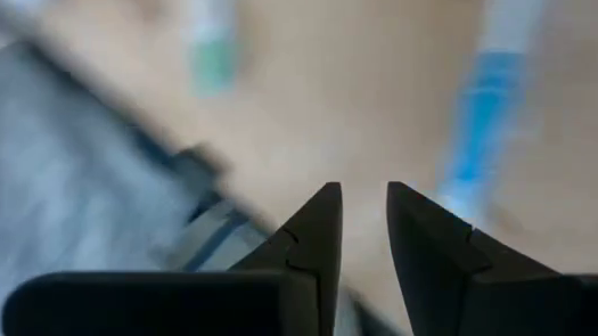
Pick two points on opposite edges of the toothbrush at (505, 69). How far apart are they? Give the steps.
True size ≈ 1.6 cm
Endpoints: (475, 60), (525, 75)
Apparent size = √((525 − 475)² + (75 − 60)²) = 52 px
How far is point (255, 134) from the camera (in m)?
0.189
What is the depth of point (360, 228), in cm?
19.4
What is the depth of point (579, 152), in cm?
12.0
